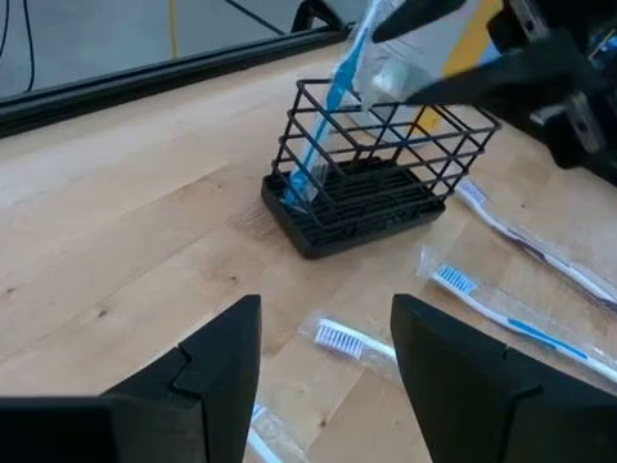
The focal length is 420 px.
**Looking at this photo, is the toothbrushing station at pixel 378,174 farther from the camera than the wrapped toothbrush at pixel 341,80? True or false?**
true

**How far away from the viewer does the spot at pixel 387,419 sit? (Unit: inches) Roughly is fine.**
approximately 9 inches

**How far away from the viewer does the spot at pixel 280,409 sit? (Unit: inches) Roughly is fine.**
approximately 9 inches

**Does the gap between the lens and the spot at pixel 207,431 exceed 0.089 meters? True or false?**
false

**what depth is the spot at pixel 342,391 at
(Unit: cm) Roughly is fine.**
approximately 24 centimeters

